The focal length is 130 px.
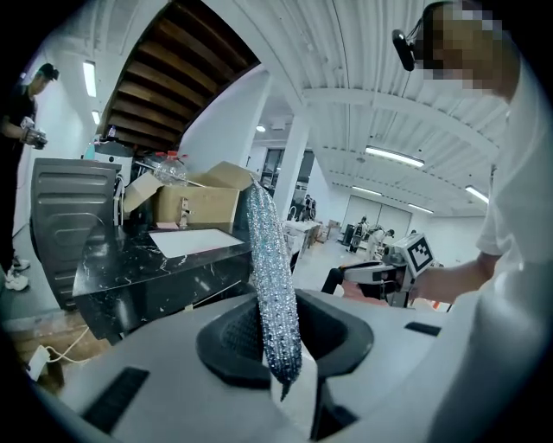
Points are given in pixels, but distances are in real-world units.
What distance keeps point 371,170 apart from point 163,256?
15.346ft

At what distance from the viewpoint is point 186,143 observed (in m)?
1.835

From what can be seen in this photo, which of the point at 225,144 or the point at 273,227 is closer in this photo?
the point at 273,227

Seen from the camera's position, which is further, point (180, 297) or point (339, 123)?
point (339, 123)

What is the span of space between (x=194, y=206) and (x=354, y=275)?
0.901 m

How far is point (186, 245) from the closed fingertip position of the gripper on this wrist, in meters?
0.562

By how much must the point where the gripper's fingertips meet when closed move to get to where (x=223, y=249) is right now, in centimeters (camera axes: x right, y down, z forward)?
(-25.5, 6.2, 43.9)

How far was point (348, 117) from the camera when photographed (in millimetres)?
1739

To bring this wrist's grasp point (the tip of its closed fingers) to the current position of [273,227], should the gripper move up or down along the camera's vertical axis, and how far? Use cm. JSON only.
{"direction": "up", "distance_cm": 5.1}

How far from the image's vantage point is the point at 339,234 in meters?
5.173

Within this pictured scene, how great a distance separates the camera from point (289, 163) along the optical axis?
191.5 cm

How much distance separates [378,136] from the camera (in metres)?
1.856

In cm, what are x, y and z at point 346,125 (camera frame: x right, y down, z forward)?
(130.4, -187.9, 197.9)

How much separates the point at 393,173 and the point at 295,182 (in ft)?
10.351

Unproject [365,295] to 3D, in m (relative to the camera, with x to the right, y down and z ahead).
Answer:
(0.199, 0.165, 0.246)

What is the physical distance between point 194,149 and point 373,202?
583.0 cm

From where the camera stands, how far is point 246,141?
1.217m

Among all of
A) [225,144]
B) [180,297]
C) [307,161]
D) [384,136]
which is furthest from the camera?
[307,161]

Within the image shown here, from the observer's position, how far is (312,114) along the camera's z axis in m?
1.829

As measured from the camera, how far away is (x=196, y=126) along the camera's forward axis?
1692 millimetres

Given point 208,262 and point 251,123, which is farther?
point 251,123

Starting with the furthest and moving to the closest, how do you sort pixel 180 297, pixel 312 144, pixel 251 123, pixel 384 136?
pixel 312 144 > pixel 384 136 > pixel 251 123 > pixel 180 297

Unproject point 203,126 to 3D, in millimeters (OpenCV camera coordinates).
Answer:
(-1181, -1525, 1593)

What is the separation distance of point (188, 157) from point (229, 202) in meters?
1.613

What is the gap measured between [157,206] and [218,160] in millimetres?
1020

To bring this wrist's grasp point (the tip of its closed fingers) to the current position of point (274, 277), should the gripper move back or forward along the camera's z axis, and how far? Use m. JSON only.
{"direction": "back", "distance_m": 0.037}

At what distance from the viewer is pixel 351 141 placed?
2.408m
